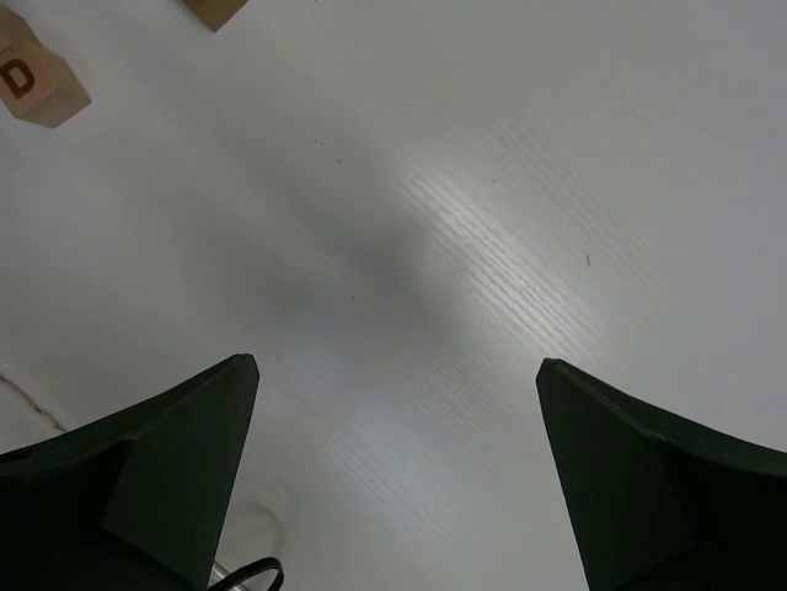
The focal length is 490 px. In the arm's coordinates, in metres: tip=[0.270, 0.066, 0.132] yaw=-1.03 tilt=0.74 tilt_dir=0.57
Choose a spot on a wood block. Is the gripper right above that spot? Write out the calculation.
Wood block: pixel (42, 92)
Going straight down, the gripper lands at: (402, 309)
Gap right in the picture: about -0.186 m
Gap up in the picture: about 0.119 m
Picture right, in the arm's axes = (cos(yaw), sin(yaw)) = (cos(-1.03), sin(-1.03)) = (0.515, -0.857)
Picture up, in the arm's axes = (-sin(yaw), cos(yaw)) = (0.857, 0.515)
Move = gap right * picture right + gap up * picture up = -0.186 * (0.515, -0.857) + 0.119 * (0.857, 0.515) = (0.006, 0.221) m
Target = tip + move = (0.270, 0.066) + (0.006, 0.221) = (0.276, 0.287) m
Length of the move = sqrt(0.006^2 + 0.221^2) = 0.221 m
Lined up (within 0.02 m)? 0.221 >= 0.02, so no
